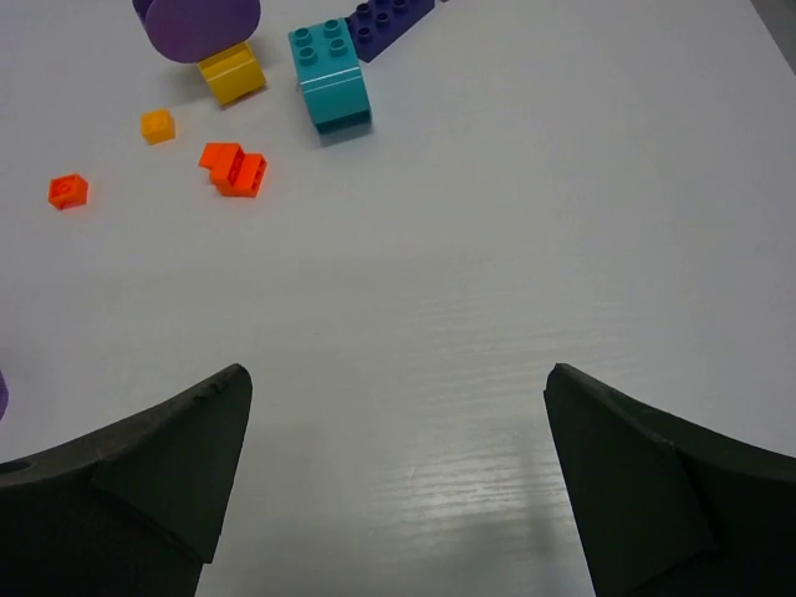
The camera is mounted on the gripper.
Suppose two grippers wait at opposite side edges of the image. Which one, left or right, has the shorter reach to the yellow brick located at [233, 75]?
Left.

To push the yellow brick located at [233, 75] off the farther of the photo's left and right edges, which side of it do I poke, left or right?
Left.

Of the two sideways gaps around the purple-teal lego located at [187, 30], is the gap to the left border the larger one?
No.

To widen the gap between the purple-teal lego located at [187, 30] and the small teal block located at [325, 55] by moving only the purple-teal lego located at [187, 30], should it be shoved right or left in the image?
Left.

